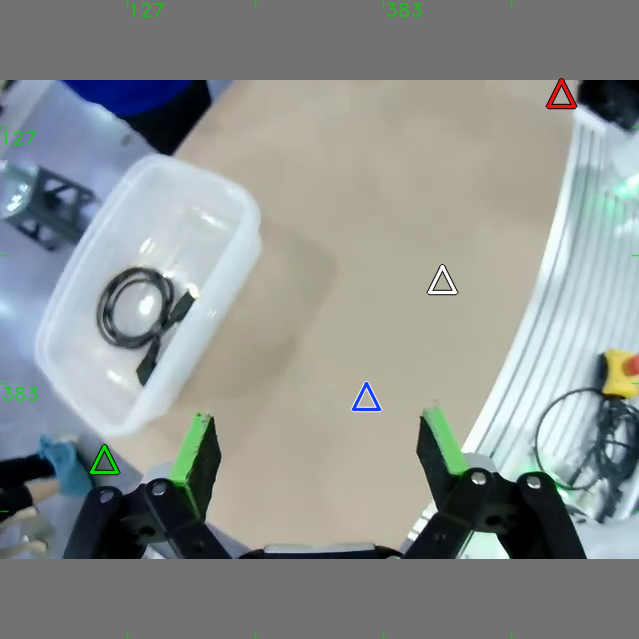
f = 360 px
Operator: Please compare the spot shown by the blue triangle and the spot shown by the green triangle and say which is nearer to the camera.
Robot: The spot shown by the blue triangle
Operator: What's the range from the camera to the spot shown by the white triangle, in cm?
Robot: 45.5 cm
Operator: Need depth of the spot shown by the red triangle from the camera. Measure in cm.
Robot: 48.1 cm
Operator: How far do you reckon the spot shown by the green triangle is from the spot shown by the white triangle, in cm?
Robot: 164.9 cm
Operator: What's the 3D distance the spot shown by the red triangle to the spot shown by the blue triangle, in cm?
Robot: 68.5 cm
